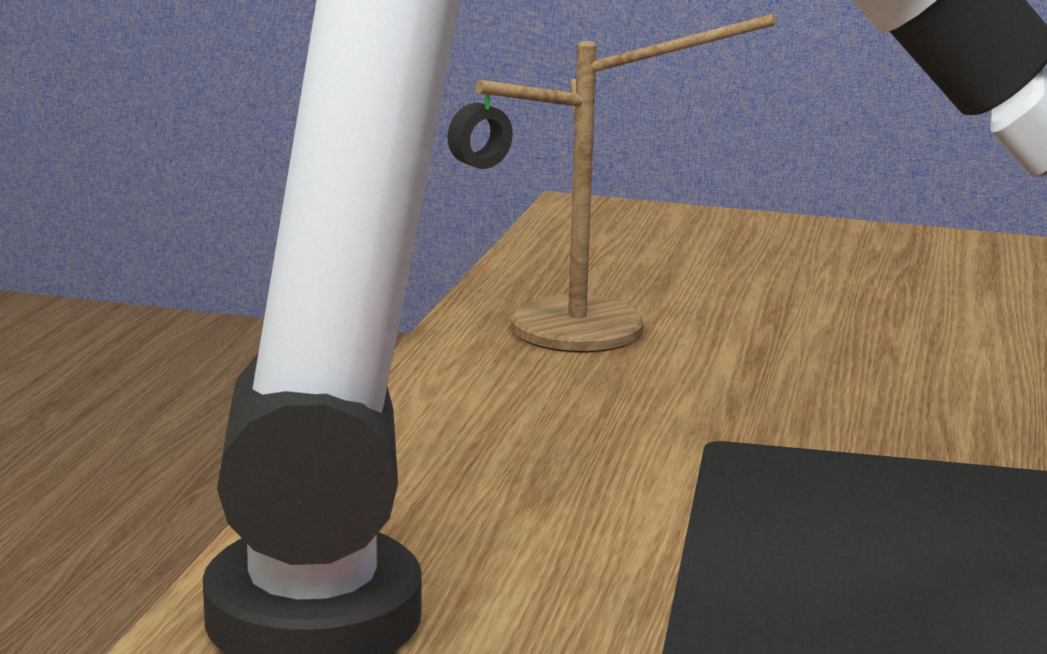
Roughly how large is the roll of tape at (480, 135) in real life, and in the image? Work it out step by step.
Physical size ~ 5.5 cm
Edges: (450, 123), (510, 147)
Apparent size = sqrt((510 - 450)**2 + (147 - 123)**2) = 65 px
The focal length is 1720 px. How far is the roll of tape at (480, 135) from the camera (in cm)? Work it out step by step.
Depth = focal length * physical size / apparent size = 1720 * 5.5 / 65 = 145.5 cm
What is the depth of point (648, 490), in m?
1.201
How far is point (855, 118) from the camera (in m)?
3.745
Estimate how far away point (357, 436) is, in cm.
92.6
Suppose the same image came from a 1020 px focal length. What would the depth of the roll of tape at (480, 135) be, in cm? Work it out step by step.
Depth = focal length * physical size / apparent size = 1020 * 5.5 / 65 = 86.3 cm
